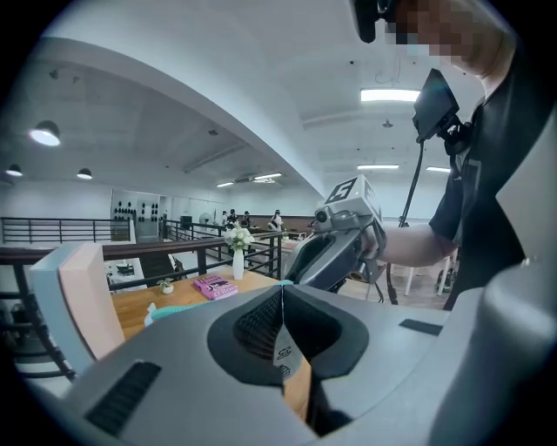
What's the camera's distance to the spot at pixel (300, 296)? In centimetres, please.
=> 9 cm
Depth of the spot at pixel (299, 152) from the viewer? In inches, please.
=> 100 in
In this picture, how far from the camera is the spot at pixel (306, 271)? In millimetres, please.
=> 127 mm
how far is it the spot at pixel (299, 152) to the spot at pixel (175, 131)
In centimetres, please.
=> 322 cm
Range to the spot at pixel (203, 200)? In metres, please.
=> 5.40 m
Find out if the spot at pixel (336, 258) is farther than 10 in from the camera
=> No
